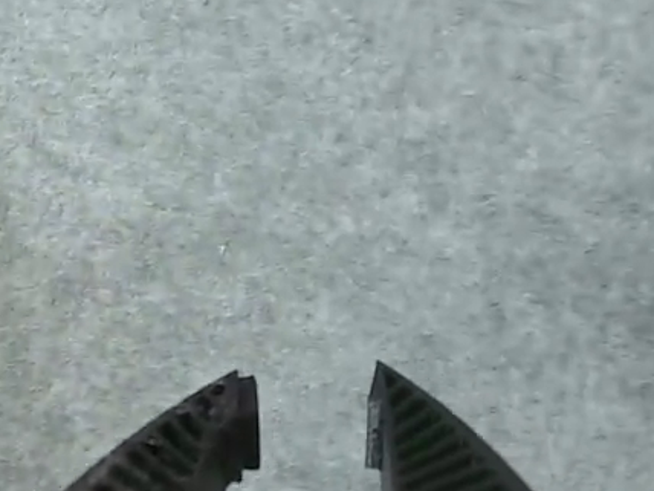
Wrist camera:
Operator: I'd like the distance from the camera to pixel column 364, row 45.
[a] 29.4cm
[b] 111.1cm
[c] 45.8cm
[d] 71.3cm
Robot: [a] 29.4cm
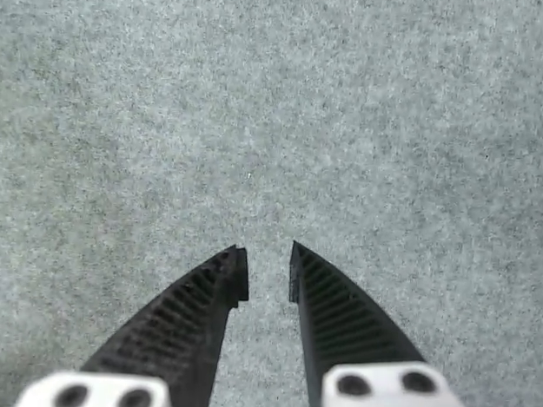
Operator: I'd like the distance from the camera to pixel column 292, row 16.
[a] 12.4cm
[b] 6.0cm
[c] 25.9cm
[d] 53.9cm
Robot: [c] 25.9cm
